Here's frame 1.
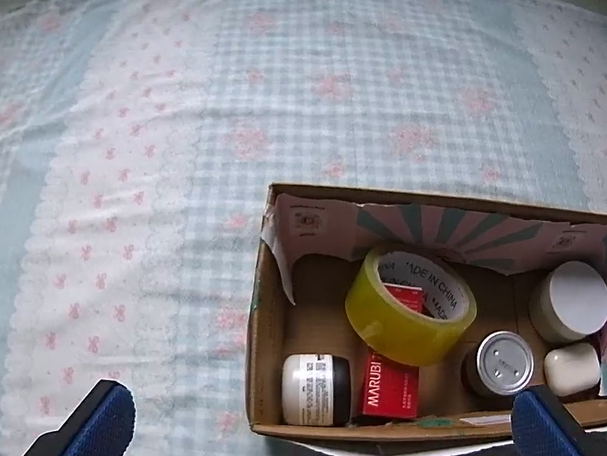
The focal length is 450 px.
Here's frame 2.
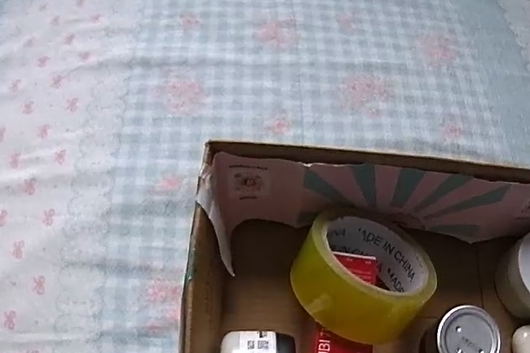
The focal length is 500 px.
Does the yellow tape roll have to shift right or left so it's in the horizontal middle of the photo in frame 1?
Left.
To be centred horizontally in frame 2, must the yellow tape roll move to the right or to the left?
Left.
